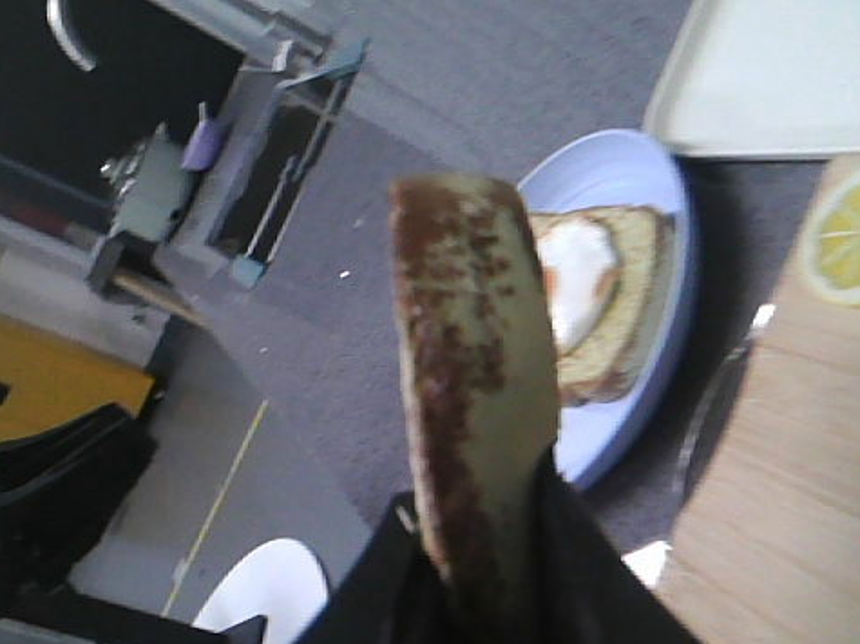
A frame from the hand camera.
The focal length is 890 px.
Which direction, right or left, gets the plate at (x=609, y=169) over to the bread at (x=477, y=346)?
left

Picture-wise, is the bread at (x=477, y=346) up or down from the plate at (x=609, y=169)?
down

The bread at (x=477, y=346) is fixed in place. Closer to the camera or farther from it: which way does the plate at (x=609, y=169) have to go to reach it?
closer

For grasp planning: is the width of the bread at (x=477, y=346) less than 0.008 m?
no

